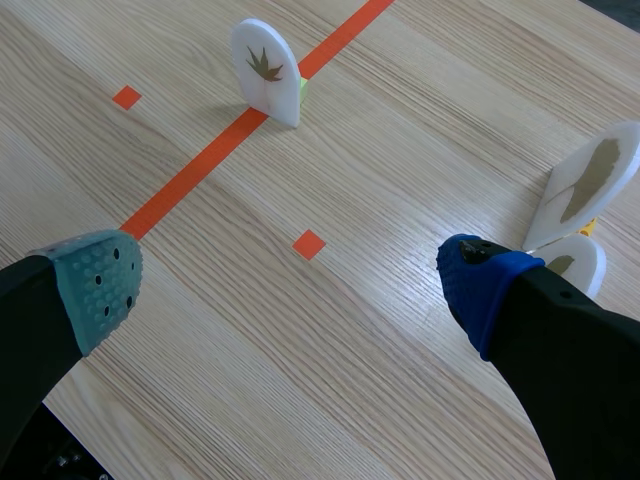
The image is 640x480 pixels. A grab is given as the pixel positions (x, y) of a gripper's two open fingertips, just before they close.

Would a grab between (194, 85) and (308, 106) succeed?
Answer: No

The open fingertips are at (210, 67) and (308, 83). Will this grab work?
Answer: No

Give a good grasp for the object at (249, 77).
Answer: [[236, 82], [295, 37]]

